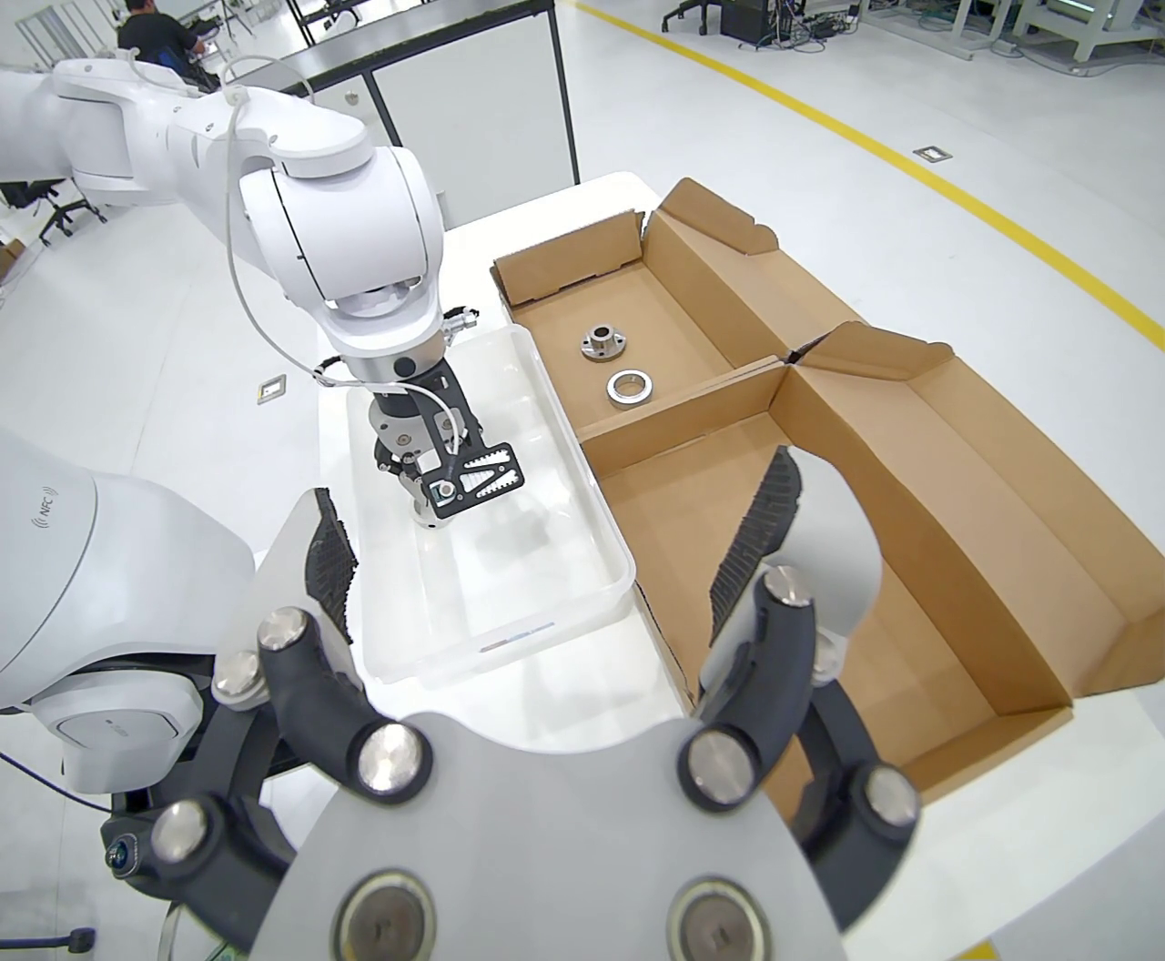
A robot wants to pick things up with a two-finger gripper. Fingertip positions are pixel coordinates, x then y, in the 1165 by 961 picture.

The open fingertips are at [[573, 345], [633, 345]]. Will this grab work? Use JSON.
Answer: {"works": true}

